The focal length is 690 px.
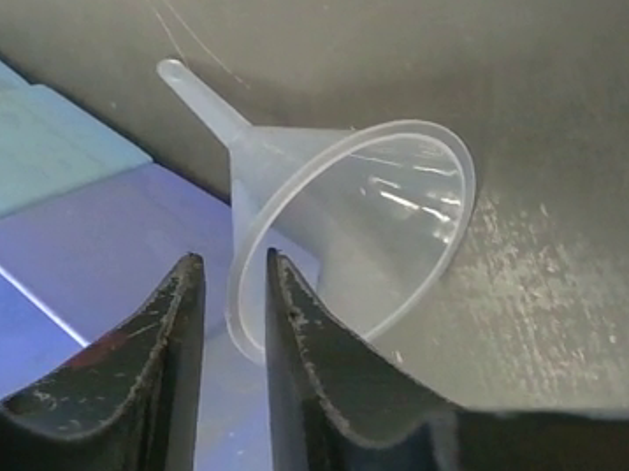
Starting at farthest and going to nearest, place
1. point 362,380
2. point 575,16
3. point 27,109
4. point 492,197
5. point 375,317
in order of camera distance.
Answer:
point 27,109, point 375,317, point 492,197, point 575,16, point 362,380

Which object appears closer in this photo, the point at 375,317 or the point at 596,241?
the point at 596,241

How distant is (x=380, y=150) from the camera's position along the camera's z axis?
173mm

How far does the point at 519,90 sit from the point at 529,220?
0.029 m

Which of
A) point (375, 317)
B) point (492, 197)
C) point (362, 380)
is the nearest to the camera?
point (362, 380)

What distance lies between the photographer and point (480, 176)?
16.1 cm

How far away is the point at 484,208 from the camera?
0.163m

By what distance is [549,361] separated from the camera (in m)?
0.167

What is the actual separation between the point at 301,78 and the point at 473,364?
86 millimetres

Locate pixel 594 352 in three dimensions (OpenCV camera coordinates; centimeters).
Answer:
(6.1, 2.5, 15.9)

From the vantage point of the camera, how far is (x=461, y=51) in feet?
0.499

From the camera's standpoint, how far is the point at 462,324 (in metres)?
0.179

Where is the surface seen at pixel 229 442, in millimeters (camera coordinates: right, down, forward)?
(-25, 59, 202)

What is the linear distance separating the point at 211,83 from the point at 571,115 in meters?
0.107

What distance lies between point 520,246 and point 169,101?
0.120 meters

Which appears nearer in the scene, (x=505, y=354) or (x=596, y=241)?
(x=596, y=241)

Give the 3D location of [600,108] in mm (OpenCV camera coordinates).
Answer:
(56, -25, 139)

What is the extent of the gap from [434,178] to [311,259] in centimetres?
4.8

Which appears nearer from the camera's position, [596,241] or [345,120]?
[596,241]

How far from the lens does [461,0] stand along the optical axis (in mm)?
148

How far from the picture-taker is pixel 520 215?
0.158m

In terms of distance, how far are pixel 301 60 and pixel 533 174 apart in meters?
0.067

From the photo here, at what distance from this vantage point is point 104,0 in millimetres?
224
